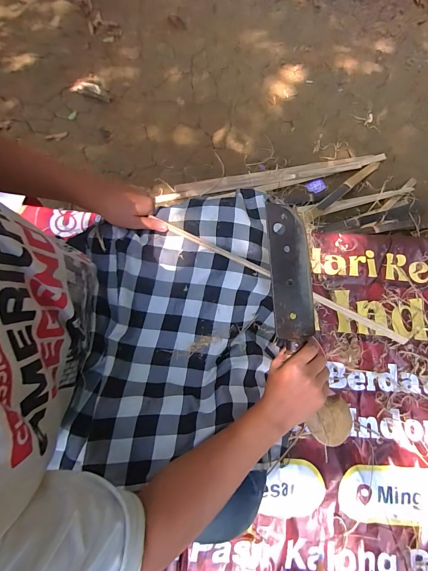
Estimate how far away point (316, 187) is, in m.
1.275
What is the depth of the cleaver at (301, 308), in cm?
45.3
